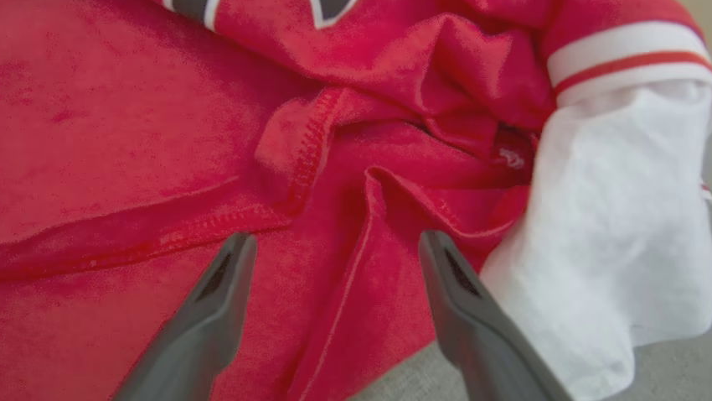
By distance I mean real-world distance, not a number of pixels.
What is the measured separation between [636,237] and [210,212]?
115 millimetres

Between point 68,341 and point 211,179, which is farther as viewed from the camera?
point 211,179

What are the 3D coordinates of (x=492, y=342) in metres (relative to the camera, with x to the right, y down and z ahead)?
(0.024, 0.025, 0.074)

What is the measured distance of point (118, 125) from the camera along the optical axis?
11.3 cm

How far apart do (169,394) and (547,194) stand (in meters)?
0.100

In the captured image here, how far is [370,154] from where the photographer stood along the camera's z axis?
5.38 inches

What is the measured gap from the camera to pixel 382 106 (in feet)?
0.438

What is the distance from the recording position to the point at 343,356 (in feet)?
0.376

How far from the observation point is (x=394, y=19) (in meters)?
0.137

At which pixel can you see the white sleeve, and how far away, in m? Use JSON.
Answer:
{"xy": [621, 226], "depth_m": 0.109}

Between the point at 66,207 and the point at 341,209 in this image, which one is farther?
the point at 341,209

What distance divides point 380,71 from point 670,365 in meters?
0.177

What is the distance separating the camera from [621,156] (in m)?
0.110

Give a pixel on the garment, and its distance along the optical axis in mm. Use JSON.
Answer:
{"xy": [0, 125], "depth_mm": 99}

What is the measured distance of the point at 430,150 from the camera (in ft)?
0.467

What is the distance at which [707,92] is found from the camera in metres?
0.110

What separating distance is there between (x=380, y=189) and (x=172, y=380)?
0.088m

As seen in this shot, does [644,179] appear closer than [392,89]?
Yes

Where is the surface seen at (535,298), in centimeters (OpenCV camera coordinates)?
(4.7, 2.5, 10.9)
